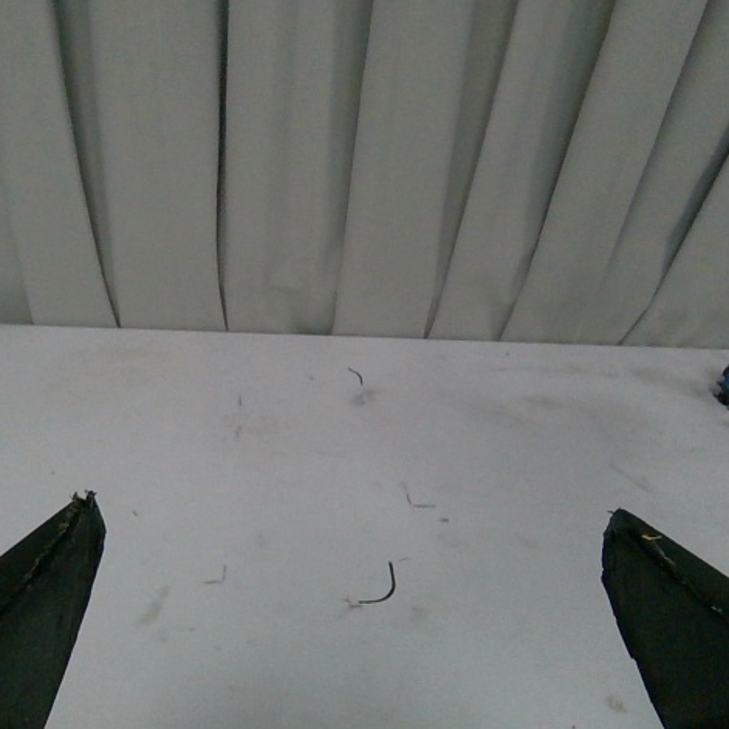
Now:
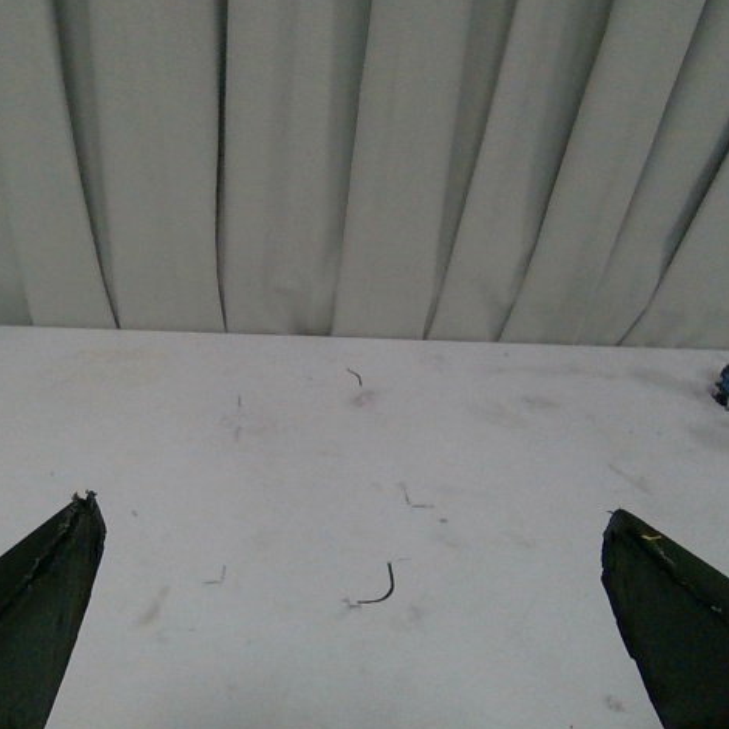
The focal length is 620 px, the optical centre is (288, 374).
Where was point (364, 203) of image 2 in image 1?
[365, 202]
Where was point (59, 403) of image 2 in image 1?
[59, 402]
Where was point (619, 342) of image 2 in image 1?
[621, 342]
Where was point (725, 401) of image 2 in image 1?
[727, 401]
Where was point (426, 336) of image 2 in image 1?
[427, 335]
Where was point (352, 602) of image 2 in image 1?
[353, 602]
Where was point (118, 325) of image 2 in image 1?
[118, 324]
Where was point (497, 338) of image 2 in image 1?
[498, 337]
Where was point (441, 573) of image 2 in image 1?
[443, 573]
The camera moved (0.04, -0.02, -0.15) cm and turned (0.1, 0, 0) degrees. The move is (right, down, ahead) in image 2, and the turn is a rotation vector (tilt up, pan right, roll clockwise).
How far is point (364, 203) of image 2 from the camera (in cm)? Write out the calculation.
In image 1: (365, 202)
Lens distortion: small
With the camera's turn undone = (365, 202) rotated by (-0.1, 0, 0) degrees = (365, 203)
Disparity in x = 365 - 364 = 1 px, too small to triangulate
Depth: about 59.7 cm
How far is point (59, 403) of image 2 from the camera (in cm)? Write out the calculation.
In image 1: (59, 402)
Lens distortion: small
With the camera's turn undone = (59, 402) rotated by (-0.1, 0, 0) degrees = (59, 403)
Disparity in x = 59 - 59 = 0 px, too small to triangulate
Depth: about 57.7 cm
